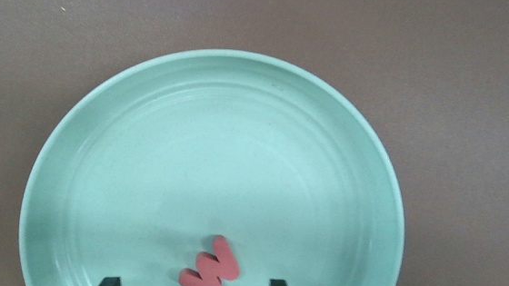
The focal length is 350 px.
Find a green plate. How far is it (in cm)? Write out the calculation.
Position in the image: (196, 145)
Opposite edges: (21, 216), (403, 216)
Apparent size = 403 - 21 = 382 px
Real size ~ 19.4 cm
Distance = focal length * real size / apparent size = 350 * 19.4 / 382 = 17.8 cm
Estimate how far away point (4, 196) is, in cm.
20.0
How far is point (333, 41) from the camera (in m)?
0.196
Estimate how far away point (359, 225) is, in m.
0.197
